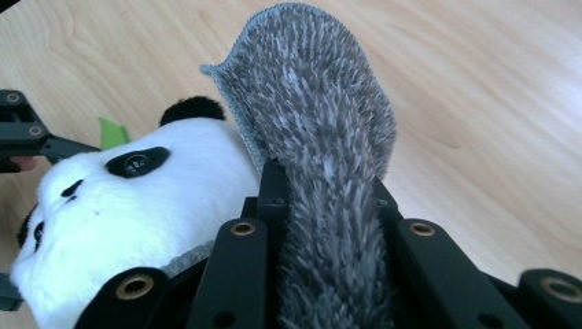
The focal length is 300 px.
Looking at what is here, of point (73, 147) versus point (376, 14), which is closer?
point (73, 147)

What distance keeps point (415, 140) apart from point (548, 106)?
9.3 cm

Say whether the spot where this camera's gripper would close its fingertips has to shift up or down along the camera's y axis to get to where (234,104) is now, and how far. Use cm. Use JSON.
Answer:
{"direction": "up", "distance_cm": 2.9}

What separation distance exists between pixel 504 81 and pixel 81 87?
1.132 feet

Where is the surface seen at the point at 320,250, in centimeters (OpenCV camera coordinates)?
(0.7, 2.1, 7.3)

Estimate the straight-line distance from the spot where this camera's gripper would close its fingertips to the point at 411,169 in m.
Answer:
0.116

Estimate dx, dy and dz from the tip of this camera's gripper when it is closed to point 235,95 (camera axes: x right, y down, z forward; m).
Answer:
(-0.030, -0.033, 0.001)

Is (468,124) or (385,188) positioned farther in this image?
(468,124)

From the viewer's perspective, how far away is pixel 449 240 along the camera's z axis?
69 mm

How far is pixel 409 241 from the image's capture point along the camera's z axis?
68mm

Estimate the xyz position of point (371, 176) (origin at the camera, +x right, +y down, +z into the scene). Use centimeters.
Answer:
(2.3, 0.3, 8.6)

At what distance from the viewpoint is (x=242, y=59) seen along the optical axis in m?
0.113

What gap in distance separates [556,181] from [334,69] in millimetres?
179

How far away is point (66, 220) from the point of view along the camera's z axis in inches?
4.09

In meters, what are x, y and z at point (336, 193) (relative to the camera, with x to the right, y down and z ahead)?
(0.012, 0.008, 0.079)

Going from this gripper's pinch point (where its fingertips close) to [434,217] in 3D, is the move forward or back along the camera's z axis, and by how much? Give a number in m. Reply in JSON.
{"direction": "forward", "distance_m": 0.077}

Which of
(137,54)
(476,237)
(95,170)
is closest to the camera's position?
(95,170)

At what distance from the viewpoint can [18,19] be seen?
30.5 cm

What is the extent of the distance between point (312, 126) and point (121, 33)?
27.6cm

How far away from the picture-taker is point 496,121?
0.205 m

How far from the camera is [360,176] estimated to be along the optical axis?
8.2cm

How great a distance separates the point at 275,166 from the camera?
3.78 inches

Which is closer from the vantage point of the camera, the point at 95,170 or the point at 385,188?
the point at 385,188

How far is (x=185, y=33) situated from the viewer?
0.880 feet

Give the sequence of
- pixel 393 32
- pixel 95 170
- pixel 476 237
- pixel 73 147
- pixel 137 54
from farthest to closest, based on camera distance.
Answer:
pixel 137 54 → pixel 393 32 → pixel 476 237 → pixel 73 147 → pixel 95 170

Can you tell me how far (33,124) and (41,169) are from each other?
112 mm

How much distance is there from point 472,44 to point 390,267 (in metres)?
0.225
